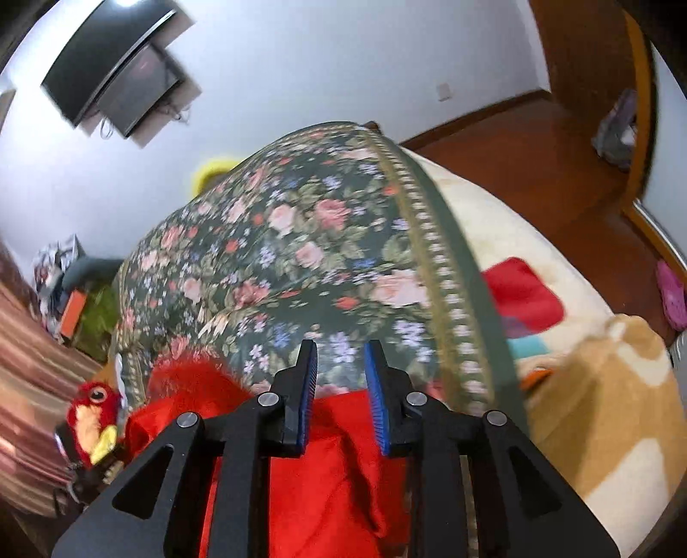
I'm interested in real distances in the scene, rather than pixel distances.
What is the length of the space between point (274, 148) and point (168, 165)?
0.892 m

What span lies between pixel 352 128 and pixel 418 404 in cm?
56.9

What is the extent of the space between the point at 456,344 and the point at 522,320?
0.075m

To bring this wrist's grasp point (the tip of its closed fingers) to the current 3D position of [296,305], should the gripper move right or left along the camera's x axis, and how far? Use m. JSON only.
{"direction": "left", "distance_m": 0.042}

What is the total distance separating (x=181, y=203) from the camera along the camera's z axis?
3.827 feet

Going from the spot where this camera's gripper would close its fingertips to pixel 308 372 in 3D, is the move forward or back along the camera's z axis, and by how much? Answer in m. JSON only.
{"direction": "back", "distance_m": 0.035}

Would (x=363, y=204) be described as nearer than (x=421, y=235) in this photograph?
No

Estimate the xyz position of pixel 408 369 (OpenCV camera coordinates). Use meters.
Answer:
(0.058, 0.069, 0.197)

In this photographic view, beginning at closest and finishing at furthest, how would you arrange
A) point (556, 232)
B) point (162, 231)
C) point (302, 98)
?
point (162, 231), point (556, 232), point (302, 98)

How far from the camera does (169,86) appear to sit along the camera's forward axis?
26.92 inches

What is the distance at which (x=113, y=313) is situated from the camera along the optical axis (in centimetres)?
114.9

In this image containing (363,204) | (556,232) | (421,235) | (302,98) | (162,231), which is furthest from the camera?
(302,98)

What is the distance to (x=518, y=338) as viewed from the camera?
0.187m

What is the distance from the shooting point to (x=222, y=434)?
0.065 meters

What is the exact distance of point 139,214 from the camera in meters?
1.117

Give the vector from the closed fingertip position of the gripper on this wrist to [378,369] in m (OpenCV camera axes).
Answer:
(0.015, -0.004, -0.035)

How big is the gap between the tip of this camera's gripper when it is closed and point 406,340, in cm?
10.4

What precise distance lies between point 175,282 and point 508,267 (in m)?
0.547

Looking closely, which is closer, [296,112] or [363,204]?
[363,204]

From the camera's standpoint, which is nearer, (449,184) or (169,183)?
(449,184)

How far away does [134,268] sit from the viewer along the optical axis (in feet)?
1.639

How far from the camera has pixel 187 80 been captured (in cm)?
74.3

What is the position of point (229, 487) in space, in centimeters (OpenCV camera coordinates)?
(-2.4, 4.7, 4.3)

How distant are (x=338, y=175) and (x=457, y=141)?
1.112 m

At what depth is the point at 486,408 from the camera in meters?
0.150

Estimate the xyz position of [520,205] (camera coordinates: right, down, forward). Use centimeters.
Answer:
(68.8, -28.9, 77.3)

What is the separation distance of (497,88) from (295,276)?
1642 mm
